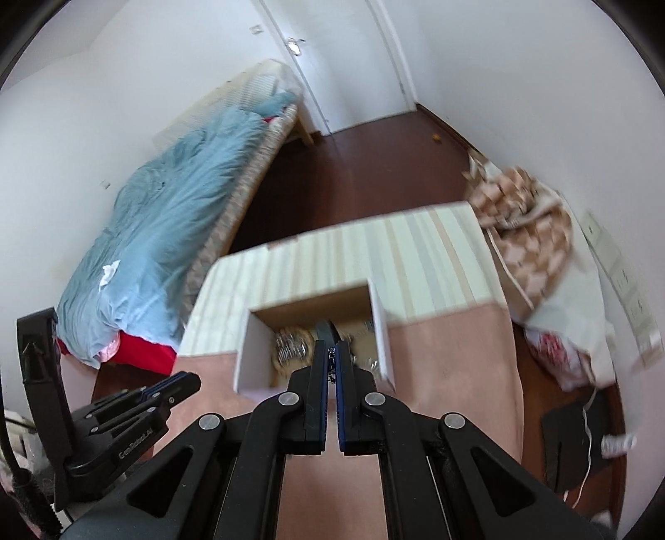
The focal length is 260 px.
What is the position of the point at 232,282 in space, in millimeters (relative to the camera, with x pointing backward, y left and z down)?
(-524, 211, 0)

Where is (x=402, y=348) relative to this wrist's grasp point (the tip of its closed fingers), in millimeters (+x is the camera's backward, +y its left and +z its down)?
(-178, -90, 47)

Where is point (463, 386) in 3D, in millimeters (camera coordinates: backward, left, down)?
(-248, -153, 118)

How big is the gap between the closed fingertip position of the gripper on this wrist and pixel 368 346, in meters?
0.208

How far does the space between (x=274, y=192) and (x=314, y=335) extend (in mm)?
1613

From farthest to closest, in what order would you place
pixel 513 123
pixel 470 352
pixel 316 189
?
pixel 316 189
pixel 513 123
pixel 470 352

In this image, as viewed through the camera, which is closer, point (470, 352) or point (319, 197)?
point (470, 352)

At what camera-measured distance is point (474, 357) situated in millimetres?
263

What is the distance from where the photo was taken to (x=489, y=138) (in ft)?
2.975

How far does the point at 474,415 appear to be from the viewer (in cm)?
22.3

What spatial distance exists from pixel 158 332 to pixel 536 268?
957 mm

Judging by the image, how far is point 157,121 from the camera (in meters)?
1.818

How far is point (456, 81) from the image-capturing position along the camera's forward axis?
90.9 cm

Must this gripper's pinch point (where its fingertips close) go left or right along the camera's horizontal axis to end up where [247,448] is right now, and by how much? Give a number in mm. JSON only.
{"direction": "left", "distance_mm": 23}

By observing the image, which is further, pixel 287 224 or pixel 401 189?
pixel 287 224

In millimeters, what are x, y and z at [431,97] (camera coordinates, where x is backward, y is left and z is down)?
(-1445, -757, -1394)

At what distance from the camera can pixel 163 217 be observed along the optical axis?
619mm

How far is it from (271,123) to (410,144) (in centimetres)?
95.0

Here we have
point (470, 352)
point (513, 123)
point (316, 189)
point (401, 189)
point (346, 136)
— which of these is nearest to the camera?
point (470, 352)

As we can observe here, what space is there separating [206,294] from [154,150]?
2.692 m

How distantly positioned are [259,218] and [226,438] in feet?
5.444

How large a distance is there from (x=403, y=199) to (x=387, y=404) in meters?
1.261

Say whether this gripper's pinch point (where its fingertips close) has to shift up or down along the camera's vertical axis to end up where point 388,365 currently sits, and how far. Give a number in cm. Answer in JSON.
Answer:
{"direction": "down", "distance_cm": 5.1}

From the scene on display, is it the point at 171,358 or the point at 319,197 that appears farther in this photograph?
the point at 319,197

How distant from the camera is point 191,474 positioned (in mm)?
43

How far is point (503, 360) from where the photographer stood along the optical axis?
245mm

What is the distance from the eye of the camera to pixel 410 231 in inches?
16.58
